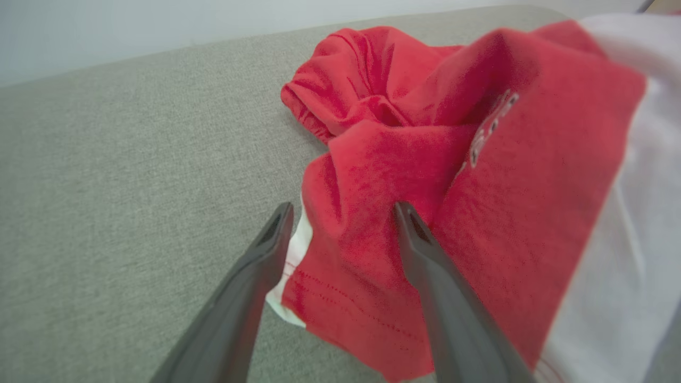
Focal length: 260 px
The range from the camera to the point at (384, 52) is 17.3 centimetres.
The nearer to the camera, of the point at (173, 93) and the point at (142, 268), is the point at (142, 268).
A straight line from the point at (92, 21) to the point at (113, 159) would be 29.0 centimetres long.
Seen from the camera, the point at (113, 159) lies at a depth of 14.9 centimetres.
